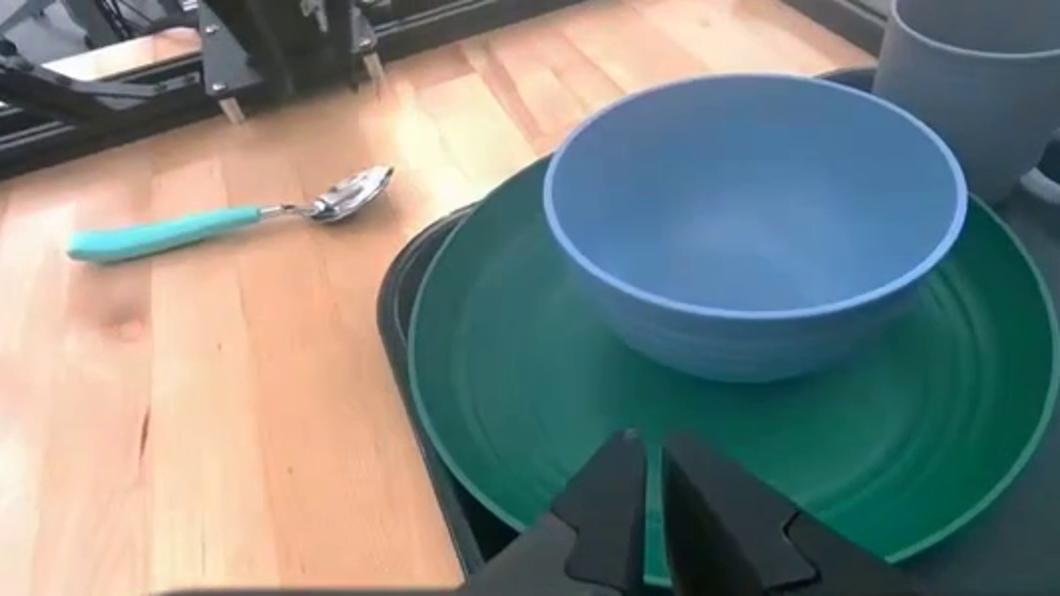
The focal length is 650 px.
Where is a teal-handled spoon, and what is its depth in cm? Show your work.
Position in the image: (108, 246)
Edges: (73, 257), (384, 188)
Apparent span = √((384 − 73)² + (257 − 188)²) = 319 px
True span ≈ 18.5 cm
Depth = focal length × true span ÷ apparent span = 650 × 18.5 ÷ 319 = 37.7 cm
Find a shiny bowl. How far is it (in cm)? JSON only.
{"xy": [754, 192], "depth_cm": 29.7}
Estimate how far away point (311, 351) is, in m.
0.319
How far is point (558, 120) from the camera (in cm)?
42.8
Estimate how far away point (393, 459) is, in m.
0.275
